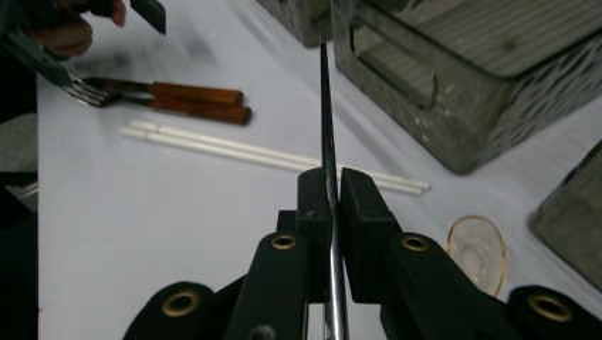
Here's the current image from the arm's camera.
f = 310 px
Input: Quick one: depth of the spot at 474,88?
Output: It's about 14.5 centimetres away.
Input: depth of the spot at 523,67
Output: It's 23.9 centimetres away.
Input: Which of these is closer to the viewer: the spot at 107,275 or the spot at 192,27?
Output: That's the spot at 107,275.
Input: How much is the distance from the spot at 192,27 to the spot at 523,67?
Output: The distance is about 33.5 centimetres.
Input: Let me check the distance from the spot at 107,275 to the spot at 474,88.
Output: Roughly 23.4 centimetres.
